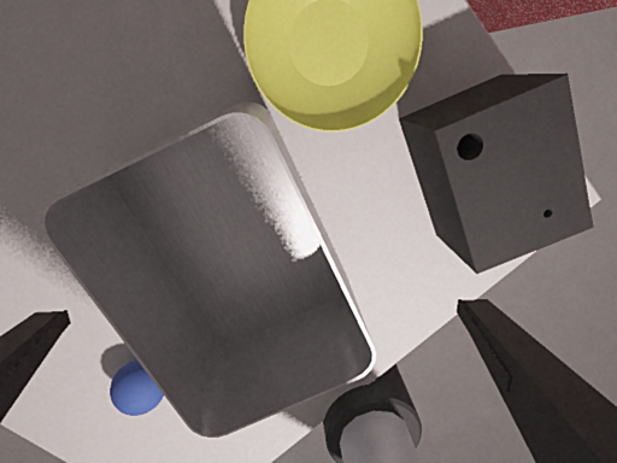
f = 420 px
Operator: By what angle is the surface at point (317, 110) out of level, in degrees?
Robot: 39
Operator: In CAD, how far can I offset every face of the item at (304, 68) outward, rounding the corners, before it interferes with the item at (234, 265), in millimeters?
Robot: 5
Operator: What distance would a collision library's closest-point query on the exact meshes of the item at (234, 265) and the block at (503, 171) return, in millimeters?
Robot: 79
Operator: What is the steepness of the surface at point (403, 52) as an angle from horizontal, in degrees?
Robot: 46
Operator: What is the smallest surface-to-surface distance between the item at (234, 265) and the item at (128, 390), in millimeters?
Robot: 44
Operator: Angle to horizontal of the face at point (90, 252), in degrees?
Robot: 90
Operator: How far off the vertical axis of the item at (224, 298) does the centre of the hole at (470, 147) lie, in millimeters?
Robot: 162
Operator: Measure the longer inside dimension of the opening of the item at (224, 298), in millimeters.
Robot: 170
